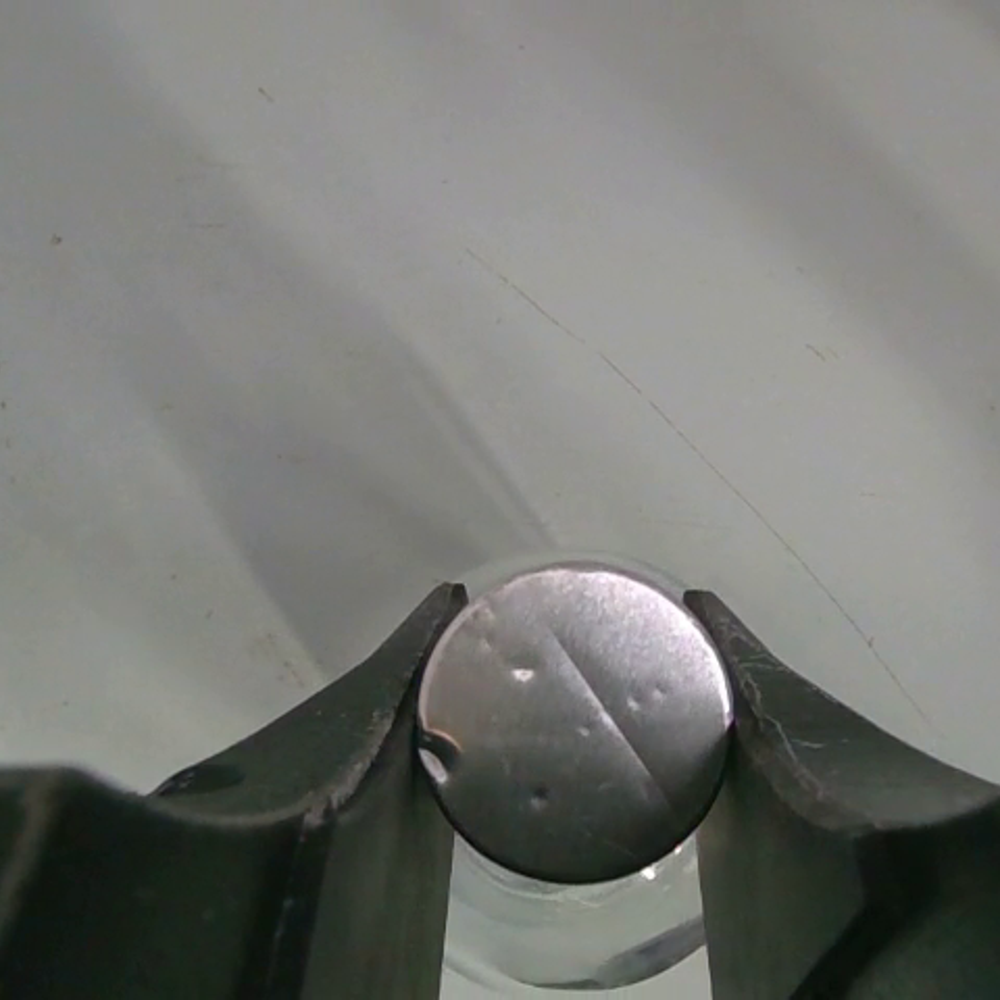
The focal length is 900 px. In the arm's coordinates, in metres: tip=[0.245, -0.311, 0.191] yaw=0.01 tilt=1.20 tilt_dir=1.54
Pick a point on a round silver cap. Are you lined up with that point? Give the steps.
Round silver cap: at (576, 696)
Going straight down, the gripper lands at: (548, 707)
Error right in the picture ≈ -0.004 m
Error up in the picture ≈ -0.019 m
Picture right, in the arm's axes = (cos(yaw), sin(yaw)) = (cos(0.01), sin(0.01)) = (1.000, 0.010)
Picture up, in the arm's axes = (-sin(yaw), cos(yaw)) = (-0.010, 1.000)
Move = error right × picture right + error up × picture up = -0.004 × (1.000, 0.010) + (-0.019) × (-0.010, 1.000) = (-0.004, -0.019) m
Target = tip + move = (0.245, -0.311) + (-0.004, -0.019) = (0.241, -0.330) m
Distance to move = √((-0.004)² + (-0.019)²) = 0.019 m
Lined up (within 0.02 m)? 0.019 < 0.02, so yes
